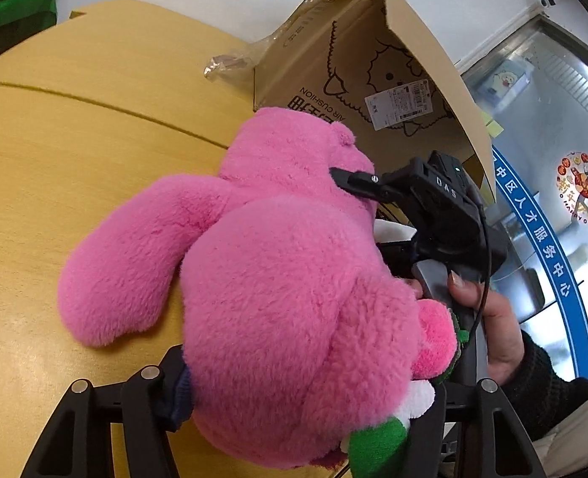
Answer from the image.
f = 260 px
**Question:** Tell me: the point at (327, 69) or the point at (333, 362), which is nearer the camera? Tell me briefly.
**Answer:** The nearer one is the point at (333, 362).

**Question:** How far does the point at (355, 287) lie from the point of view of this shot? Tell me briefly.
**Answer:** Somewhere near 3.2 in.

**Question:** how much further back is the point at (427, 213) compared to the point at (310, 423)
Tell me briefly.
**Answer:** It's 5.2 in farther away.

